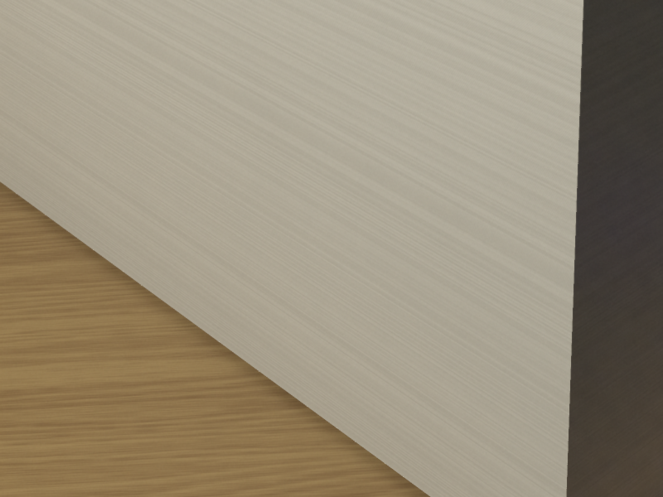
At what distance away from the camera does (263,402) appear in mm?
441

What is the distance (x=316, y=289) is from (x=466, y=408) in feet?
0.18

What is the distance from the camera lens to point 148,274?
47.8 centimetres

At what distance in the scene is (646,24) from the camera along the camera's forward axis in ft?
0.98

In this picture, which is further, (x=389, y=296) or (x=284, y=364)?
(x=284, y=364)

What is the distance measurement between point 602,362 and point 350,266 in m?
0.07

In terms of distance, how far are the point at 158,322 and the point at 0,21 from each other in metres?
0.11

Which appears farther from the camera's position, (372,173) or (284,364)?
(284,364)

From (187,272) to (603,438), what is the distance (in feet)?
0.49

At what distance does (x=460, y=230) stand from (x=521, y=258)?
0.061 feet

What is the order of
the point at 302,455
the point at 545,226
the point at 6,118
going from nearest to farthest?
1. the point at 545,226
2. the point at 302,455
3. the point at 6,118

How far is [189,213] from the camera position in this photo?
0.44 meters

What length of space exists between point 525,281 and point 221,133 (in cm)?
10.8

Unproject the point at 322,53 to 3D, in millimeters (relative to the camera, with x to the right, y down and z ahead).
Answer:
(-2, -44, 354)

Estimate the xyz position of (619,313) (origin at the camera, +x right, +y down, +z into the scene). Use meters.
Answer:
(0.062, 0.014, 0.337)

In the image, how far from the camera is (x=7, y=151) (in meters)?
0.52

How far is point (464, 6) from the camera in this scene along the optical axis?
30.9 cm

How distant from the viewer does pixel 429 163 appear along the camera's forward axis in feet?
1.12

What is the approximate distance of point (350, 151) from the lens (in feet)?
1.19

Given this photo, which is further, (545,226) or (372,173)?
(372,173)

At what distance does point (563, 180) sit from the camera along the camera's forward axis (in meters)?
0.31

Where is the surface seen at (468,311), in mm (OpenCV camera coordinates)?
(31, 14, 353)

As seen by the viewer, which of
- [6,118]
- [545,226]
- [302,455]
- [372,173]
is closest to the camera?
[545,226]
